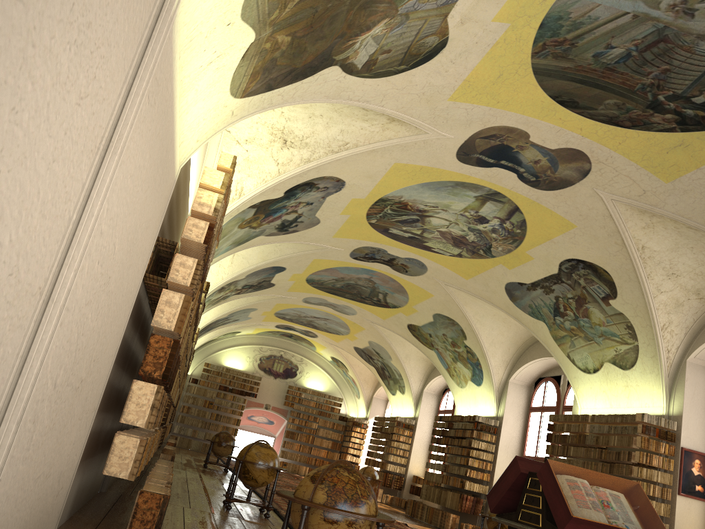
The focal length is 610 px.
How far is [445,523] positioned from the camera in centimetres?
1967

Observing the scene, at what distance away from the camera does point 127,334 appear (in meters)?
7.79

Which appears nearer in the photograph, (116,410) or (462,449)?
(116,410)

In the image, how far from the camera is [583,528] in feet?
20.8

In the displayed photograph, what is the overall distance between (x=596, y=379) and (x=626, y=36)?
10.2 m

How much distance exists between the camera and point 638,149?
10.2 meters

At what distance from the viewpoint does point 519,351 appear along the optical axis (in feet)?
68.1

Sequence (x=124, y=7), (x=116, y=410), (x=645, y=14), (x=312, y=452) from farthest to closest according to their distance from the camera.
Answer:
(x=312, y=452), (x=116, y=410), (x=645, y=14), (x=124, y=7)

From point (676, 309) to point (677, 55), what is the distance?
693 cm

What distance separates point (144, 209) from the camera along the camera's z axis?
5.51 m

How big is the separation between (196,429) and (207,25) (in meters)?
32.6

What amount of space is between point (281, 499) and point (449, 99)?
12.0 m

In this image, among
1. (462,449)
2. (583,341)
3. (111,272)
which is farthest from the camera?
(462,449)

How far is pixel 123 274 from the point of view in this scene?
17.9ft

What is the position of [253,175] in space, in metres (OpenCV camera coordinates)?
(-1.88, -1.91, 11.53)

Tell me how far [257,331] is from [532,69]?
94.1 ft

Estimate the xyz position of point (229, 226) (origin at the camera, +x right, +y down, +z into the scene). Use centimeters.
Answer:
(-258, -105, 1283)

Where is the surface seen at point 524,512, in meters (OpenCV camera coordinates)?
(2.05, 2.80, 7.27)

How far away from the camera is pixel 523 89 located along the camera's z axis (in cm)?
946

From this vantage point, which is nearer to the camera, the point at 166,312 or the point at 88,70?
the point at 88,70

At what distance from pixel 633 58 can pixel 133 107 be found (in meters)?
7.18

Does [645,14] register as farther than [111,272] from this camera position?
Yes

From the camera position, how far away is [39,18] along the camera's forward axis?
7.57ft
